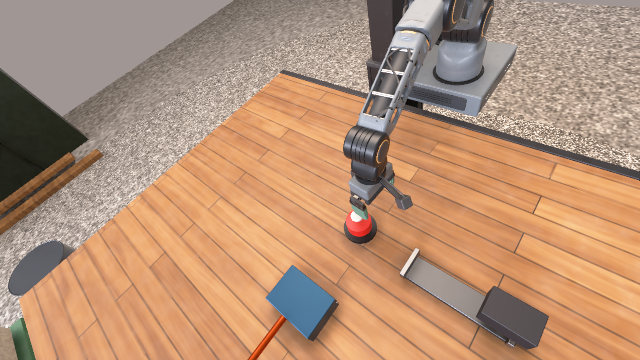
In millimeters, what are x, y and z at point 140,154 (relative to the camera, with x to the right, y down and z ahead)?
(-1752, -249, 2703)

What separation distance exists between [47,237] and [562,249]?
3.317 metres

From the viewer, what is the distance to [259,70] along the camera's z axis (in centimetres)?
310.5

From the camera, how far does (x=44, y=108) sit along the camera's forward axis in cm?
273.0

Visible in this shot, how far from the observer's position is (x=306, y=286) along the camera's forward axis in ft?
2.147

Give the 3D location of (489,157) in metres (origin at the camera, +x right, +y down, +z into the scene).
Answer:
(0.488, -0.065, 0.797)

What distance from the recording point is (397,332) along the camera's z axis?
23.63 inches

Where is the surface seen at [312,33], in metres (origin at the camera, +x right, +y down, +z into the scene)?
(-0.090, -1.757, 3.320)

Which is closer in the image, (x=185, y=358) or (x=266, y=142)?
(x=185, y=358)

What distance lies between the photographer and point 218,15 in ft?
14.502

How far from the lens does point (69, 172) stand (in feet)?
8.930

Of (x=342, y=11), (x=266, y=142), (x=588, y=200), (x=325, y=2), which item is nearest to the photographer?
(x=588, y=200)

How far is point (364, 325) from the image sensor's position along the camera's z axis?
2.044ft

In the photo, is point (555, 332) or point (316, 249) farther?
point (316, 249)

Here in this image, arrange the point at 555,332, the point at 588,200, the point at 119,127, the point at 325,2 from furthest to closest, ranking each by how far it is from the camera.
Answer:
the point at 325,2
the point at 119,127
the point at 588,200
the point at 555,332

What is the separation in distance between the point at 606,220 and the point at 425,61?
701 mm

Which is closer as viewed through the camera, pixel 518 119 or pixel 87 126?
pixel 518 119

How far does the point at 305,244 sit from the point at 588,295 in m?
0.624

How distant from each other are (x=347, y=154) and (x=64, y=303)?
0.990 m

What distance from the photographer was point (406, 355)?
0.573 metres

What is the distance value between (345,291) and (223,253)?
380mm

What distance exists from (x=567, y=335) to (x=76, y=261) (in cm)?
136.2

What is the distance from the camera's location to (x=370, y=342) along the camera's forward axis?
23.67 inches
